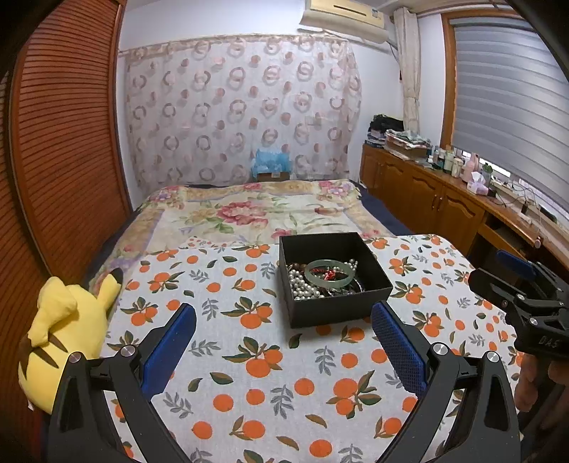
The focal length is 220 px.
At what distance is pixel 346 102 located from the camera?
1.772 meters

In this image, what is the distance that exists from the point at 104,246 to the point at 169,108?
149.9cm

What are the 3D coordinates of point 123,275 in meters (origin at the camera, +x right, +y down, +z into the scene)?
(-0.545, 0.111, 0.591)

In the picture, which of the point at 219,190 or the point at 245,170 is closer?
the point at 219,190

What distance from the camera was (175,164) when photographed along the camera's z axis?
182.6 centimetres

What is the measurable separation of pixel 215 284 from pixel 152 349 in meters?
0.256

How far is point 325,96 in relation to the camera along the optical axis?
1.729m

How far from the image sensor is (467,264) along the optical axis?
0.359 m

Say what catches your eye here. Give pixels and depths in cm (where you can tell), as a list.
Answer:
- bed (256,214): 111.3 cm
- pale green bangle (329,275)
- black open box (338,311): 24.8 cm
- orange-print tablecloth (267,374): 20.7 cm
- yellow plush toy (64,331)

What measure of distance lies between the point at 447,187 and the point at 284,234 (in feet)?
3.812

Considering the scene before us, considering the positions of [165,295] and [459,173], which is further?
[459,173]

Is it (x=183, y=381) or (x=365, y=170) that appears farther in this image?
(x=365, y=170)

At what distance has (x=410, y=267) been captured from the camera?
0.356 metres

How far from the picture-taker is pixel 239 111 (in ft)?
5.613

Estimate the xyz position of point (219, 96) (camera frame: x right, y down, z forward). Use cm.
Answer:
(-58.5, -130.6, 158.6)

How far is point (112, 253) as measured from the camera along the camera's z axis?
26.75 inches

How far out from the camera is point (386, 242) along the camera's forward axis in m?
0.418

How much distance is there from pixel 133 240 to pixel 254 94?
163.9cm
